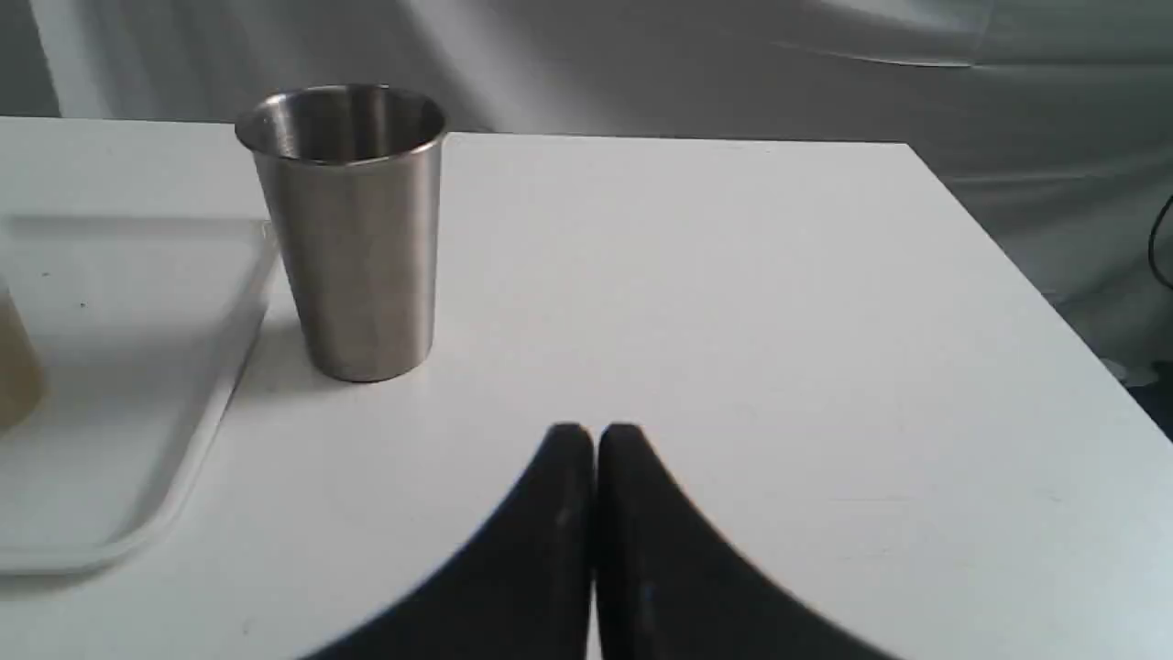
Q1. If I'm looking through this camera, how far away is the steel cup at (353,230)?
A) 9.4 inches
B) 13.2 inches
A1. B) 13.2 inches

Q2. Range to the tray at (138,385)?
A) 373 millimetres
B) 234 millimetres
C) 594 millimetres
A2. A) 373 millimetres

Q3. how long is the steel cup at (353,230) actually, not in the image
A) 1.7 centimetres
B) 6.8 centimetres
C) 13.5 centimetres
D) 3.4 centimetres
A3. C) 13.5 centimetres

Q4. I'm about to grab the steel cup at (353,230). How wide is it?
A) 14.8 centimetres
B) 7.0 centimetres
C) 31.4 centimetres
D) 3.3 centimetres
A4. B) 7.0 centimetres

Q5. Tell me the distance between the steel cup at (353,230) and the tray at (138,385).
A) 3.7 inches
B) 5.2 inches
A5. B) 5.2 inches

